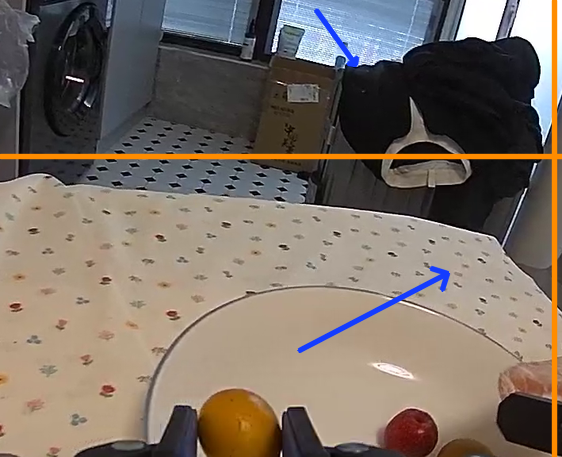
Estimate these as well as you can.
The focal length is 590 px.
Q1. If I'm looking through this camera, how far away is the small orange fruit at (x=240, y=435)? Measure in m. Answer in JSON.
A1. {"value_m": 0.14}

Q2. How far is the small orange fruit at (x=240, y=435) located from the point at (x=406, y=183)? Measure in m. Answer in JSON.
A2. {"value_m": 1.06}

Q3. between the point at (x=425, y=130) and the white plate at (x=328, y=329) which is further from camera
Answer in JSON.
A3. {"value": "point at (x=425, y=130)"}

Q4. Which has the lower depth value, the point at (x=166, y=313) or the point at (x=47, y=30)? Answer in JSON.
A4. {"value": "point at (x=166, y=313)"}

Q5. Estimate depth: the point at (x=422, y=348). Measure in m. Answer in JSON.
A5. {"value_m": 0.30}

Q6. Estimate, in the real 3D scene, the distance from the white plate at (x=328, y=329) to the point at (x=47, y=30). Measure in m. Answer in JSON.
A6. {"value_m": 1.47}

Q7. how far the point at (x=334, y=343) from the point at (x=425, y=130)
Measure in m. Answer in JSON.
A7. {"value_m": 0.90}

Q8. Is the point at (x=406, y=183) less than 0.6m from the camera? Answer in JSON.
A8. {"value": false}

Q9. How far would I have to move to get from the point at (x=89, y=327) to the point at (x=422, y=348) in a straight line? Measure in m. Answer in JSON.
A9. {"value_m": 0.18}

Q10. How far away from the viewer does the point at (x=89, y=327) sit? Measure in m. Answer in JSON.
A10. {"value_m": 0.29}

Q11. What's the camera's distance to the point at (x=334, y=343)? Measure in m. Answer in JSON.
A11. {"value_m": 0.29}

